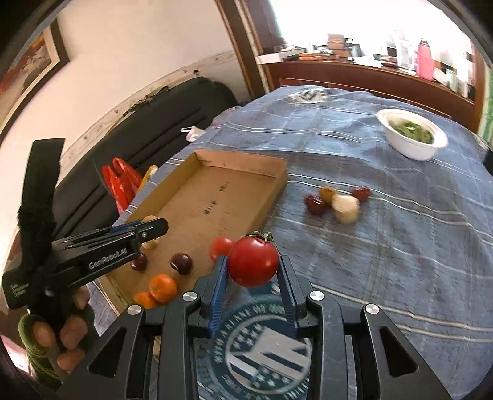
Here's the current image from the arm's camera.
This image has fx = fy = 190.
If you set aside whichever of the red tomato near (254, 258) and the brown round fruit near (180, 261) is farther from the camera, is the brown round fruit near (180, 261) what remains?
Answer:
no
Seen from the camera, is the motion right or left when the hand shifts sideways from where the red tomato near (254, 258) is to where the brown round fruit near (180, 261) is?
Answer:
left
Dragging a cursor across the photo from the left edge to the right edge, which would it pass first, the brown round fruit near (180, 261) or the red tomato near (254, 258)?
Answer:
the brown round fruit
